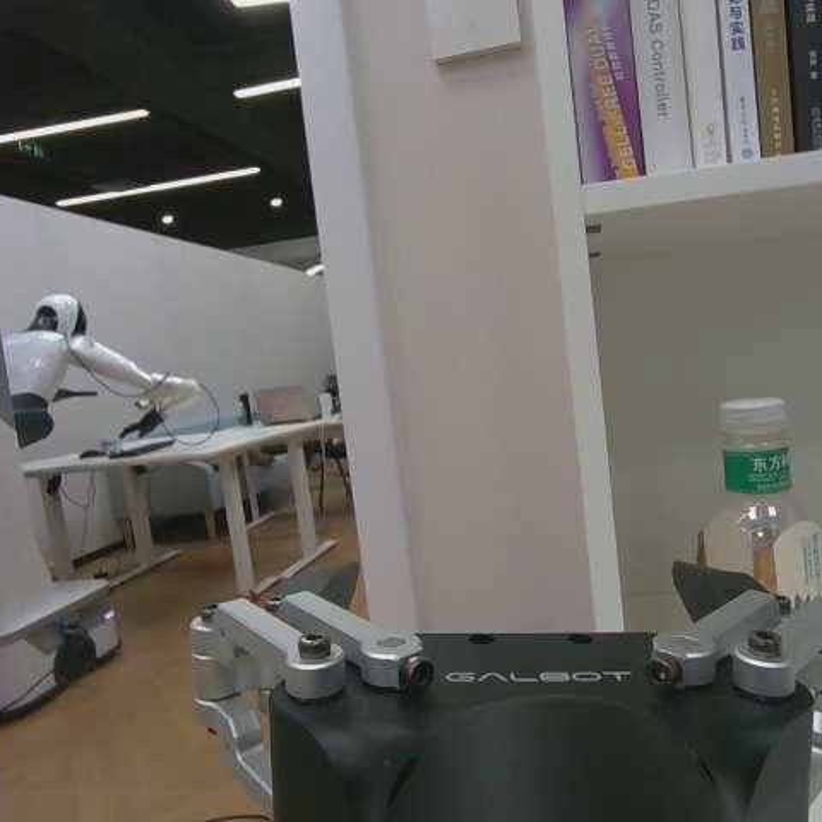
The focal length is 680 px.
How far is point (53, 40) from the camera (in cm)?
467.7
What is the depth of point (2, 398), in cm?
225.8
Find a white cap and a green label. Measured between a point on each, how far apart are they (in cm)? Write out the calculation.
White cap: at (762, 415), depth ~ 41.7 cm
Green label: at (750, 471), depth ~ 42.0 cm
Offset across the image ~ 3.6 cm
Depth offset = 42.0 - 41.7 = 0.3 cm
Total distance = sqrt(offset across the image**2 + depth offset**2) = sqrt(3.6**2 + 0.3**2) = 3.6 cm
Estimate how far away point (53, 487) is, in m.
3.136
